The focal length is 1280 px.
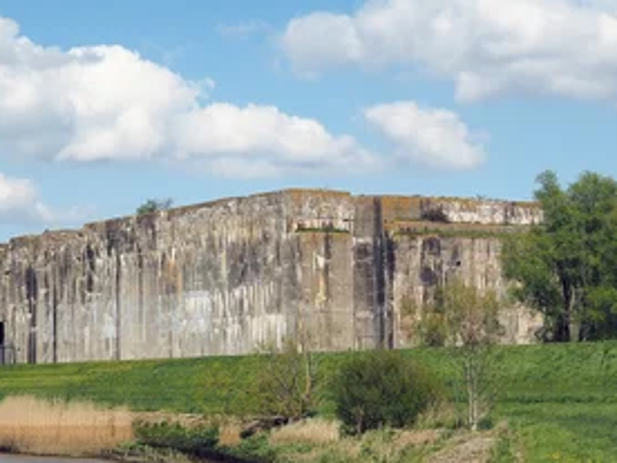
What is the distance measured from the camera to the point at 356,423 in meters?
40.5

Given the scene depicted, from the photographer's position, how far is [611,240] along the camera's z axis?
69.0 m

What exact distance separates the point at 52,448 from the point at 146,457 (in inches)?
227

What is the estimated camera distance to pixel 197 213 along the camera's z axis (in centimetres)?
7636

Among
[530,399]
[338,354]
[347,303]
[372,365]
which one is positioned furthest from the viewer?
[347,303]

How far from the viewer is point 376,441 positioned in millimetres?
36010

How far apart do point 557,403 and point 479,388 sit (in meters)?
9.82

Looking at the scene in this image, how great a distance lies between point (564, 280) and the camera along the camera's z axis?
7068 centimetres

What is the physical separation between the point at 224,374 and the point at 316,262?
15543mm

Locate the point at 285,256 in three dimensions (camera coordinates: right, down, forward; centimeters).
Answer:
(-129, 135, 7022)

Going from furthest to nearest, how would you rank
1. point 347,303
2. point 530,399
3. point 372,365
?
1. point 347,303
2. point 530,399
3. point 372,365

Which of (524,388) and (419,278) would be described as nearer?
(524,388)

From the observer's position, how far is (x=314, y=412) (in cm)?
4699

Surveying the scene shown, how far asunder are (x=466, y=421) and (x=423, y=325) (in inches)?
1185

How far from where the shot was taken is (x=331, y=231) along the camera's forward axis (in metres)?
70.9

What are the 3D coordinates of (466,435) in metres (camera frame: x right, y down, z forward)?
(4.14, 5.38, 34.13)

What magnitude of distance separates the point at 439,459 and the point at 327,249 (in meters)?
42.0

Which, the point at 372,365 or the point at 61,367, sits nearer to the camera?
the point at 372,365

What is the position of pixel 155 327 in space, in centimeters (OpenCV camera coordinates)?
(-945, 594, 7861)

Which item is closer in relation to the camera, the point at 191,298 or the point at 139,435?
the point at 139,435

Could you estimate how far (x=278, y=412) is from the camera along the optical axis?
46765mm

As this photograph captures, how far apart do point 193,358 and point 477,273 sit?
16.6m

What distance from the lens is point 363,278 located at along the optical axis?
71089 millimetres
